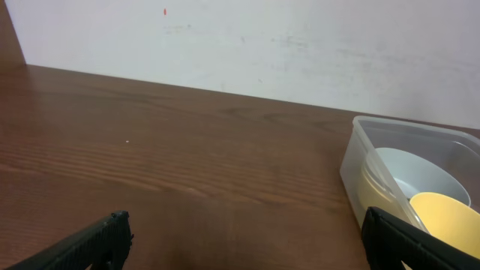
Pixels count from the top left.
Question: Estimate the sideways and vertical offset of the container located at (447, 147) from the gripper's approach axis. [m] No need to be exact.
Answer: 0.32 right / 0.11 down

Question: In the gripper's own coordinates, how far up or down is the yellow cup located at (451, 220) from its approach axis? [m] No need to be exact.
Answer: 0.11 down

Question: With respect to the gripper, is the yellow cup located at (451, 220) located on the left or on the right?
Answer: right

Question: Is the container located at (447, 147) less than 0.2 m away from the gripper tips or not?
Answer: no

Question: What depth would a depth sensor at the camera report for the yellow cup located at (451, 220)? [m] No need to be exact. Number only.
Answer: 0.24

